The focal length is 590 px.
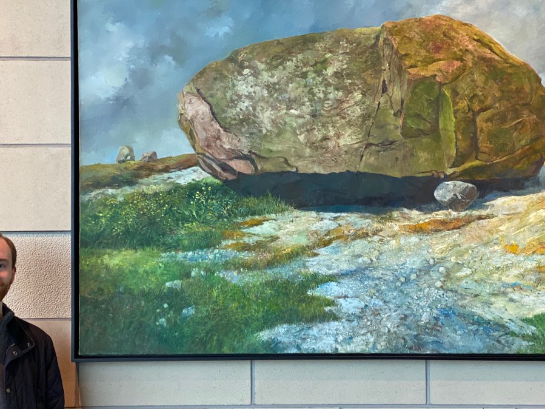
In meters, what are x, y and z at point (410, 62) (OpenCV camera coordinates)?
(0.49, -0.50, 2.10)

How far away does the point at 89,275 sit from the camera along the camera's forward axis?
6.69 feet

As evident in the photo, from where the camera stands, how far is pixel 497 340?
2.02m

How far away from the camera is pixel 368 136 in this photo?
6.86ft

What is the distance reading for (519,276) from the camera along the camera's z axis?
2043 millimetres

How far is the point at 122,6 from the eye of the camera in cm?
209

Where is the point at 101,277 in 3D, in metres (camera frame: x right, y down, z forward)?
(-0.59, 0.25, 2.04)

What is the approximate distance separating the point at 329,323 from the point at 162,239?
2.12 ft

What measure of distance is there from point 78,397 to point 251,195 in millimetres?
925

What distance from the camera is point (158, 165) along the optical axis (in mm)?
2079

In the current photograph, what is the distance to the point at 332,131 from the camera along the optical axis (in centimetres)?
209

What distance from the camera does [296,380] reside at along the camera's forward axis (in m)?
2.04

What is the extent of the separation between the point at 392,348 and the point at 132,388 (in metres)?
0.91

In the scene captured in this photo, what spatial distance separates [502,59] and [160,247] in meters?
1.37

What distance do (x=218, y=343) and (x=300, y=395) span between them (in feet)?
1.12

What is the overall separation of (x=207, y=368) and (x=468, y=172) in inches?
44.9

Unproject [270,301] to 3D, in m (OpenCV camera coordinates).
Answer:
(-0.01, 0.34, 2.04)

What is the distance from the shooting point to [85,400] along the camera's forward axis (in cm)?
204
